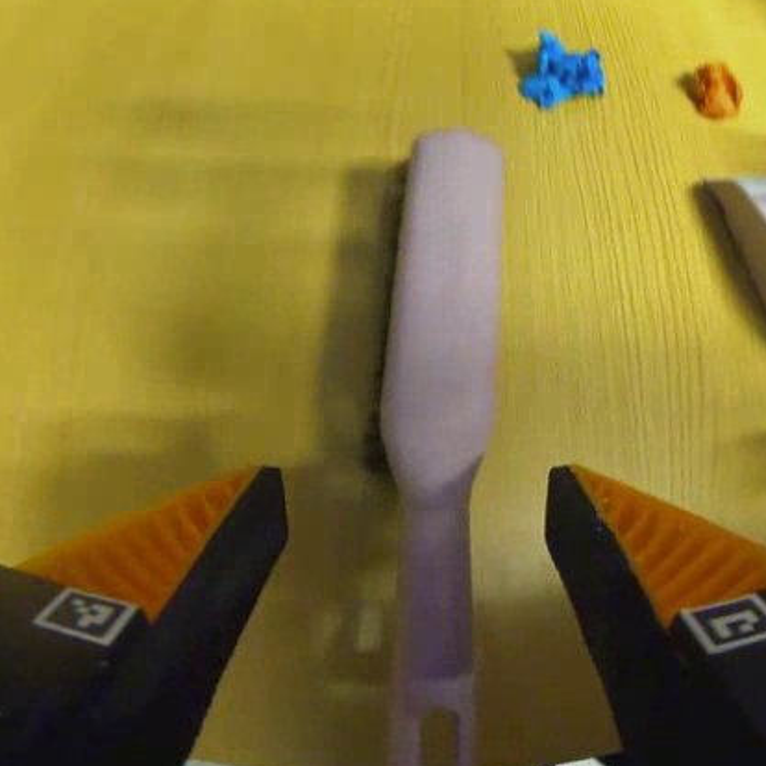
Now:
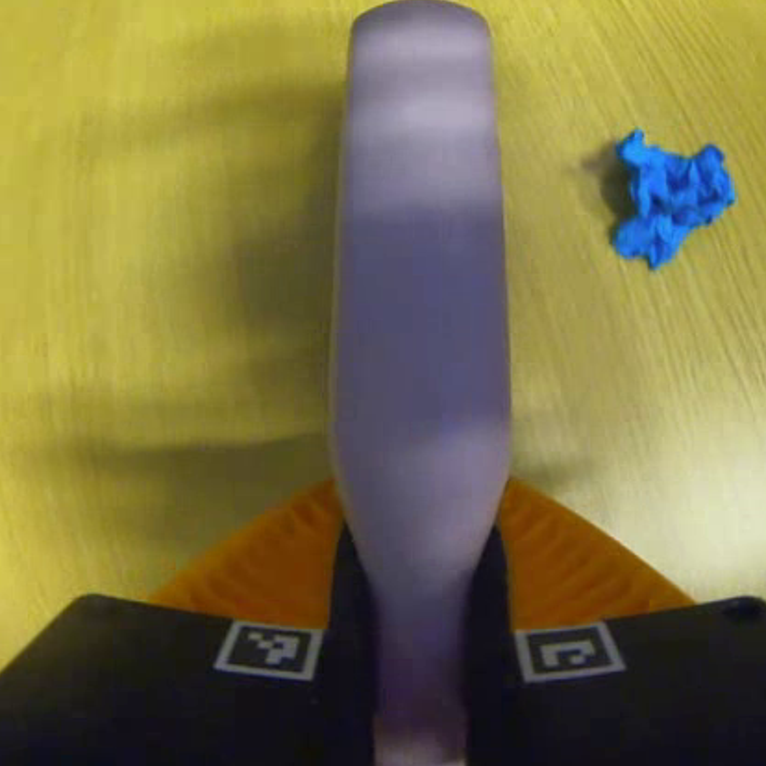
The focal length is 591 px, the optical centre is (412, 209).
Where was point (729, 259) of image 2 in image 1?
[592, 124]
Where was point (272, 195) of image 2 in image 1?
[330, 19]
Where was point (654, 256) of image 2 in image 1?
[542, 100]
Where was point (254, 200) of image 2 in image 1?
[318, 18]
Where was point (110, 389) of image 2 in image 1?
[178, 85]
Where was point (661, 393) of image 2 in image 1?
[522, 175]
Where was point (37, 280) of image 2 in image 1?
[156, 25]
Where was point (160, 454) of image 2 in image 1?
[192, 124]
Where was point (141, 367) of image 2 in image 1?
[207, 77]
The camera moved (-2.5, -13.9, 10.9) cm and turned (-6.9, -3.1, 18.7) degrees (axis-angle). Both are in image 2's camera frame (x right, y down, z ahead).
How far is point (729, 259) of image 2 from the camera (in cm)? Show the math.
In image 1: (592, 124)
Lens distortion: too large to triangulate
Estimated depth ≈ 18.6 cm
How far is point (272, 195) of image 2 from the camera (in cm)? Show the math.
In image 1: (330, 19)
Lens distortion: too large to triangulate
Estimated depth ≈ 20.5 cm
